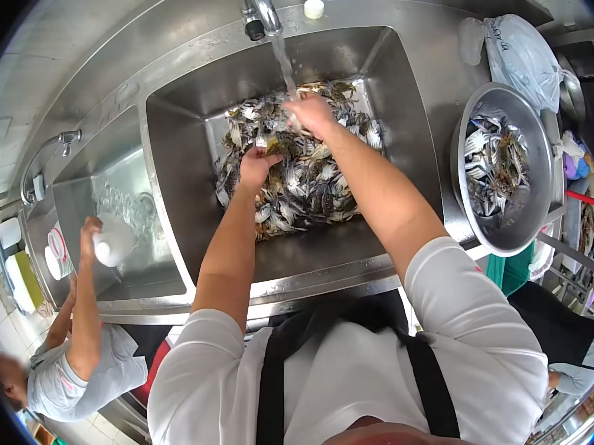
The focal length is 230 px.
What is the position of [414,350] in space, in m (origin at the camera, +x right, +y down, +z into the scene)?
(0.118, 0.132, 0.185)

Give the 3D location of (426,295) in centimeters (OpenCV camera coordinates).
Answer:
(13.6, 7.8, 20.5)

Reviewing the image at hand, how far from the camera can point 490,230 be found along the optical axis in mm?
393

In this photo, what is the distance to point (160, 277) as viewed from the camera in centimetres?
68.0

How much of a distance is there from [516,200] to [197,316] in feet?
2.354

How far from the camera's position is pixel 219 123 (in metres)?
0.749

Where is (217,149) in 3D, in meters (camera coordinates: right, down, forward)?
(-0.293, -0.263, 0.768)

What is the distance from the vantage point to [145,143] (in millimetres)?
428

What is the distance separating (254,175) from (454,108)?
48.6 centimetres

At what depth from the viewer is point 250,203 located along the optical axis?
471 millimetres

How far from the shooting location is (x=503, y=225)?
386 mm

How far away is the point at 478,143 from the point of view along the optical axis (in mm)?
356

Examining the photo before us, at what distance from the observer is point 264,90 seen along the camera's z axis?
683 mm

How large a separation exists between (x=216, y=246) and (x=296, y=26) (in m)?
0.476

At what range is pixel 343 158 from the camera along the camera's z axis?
1.186ft

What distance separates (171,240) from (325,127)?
0.423 m

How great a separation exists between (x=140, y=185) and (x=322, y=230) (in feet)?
2.416

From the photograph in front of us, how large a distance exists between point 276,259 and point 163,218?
16.60 inches
